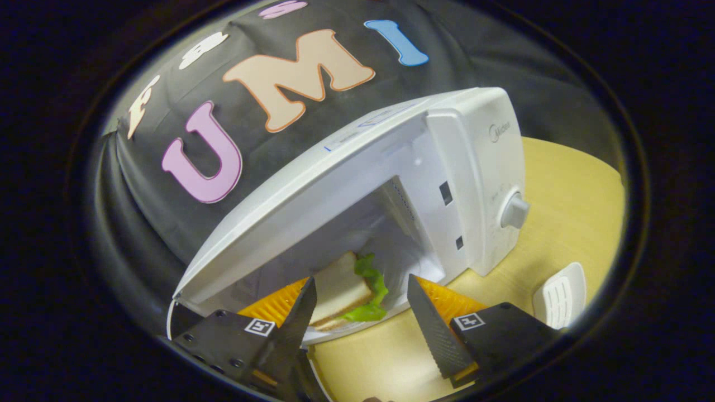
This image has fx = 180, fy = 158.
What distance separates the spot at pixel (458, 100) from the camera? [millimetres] 86 mm
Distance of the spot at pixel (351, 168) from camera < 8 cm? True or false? false
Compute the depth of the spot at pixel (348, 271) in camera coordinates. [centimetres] 22 cm
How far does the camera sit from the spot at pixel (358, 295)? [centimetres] 19 cm
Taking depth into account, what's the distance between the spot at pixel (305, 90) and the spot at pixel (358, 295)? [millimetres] 524 mm
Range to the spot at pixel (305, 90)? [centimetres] 37 cm
